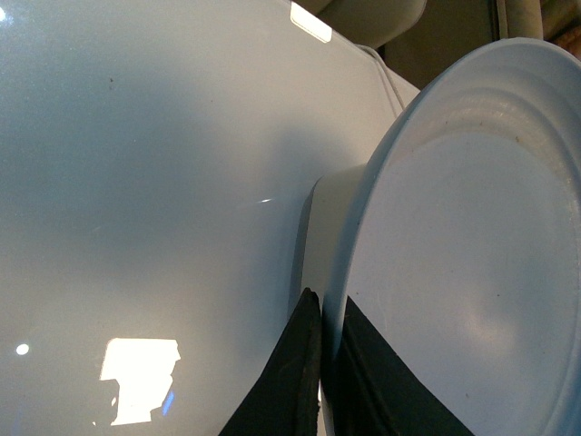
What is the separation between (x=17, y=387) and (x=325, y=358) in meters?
0.309

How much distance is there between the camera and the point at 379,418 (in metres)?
0.060

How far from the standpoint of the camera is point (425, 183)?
131mm

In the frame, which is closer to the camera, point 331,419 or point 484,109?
point 331,419

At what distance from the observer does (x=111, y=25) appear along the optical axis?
362mm

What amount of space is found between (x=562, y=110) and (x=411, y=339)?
0.394 ft

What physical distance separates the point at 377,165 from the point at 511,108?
9.6 cm

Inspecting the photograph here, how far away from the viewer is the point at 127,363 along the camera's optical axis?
32.9cm

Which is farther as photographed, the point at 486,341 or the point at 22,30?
the point at 22,30

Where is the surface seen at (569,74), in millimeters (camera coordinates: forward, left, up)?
(141, -110, 58)

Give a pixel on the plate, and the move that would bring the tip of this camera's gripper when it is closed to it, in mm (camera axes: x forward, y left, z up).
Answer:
[453, 273], offset (37, -54, 2)

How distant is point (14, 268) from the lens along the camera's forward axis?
0.288 m

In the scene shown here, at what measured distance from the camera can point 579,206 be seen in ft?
0.598

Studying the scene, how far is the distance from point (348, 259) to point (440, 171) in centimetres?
7.0

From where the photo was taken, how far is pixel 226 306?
0.396 meters

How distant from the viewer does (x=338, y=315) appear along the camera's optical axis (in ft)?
0.278

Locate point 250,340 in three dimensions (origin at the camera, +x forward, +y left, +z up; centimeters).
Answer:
(40.6, 4.5, -13.2)

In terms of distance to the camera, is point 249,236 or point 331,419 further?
point 249,236
